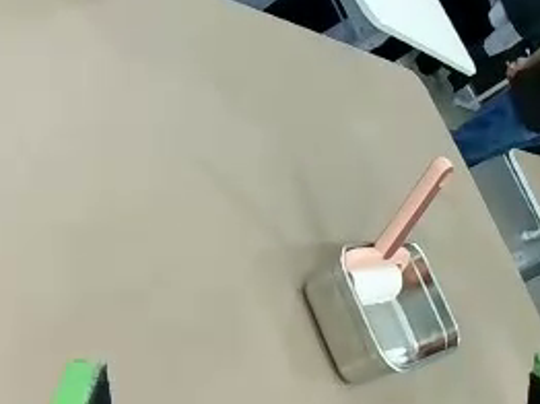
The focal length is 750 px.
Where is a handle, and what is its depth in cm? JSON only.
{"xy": [398, 229], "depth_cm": 69.8}
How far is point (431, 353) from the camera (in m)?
0.752
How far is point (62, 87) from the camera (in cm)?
55.3
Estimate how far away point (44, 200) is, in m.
0.482
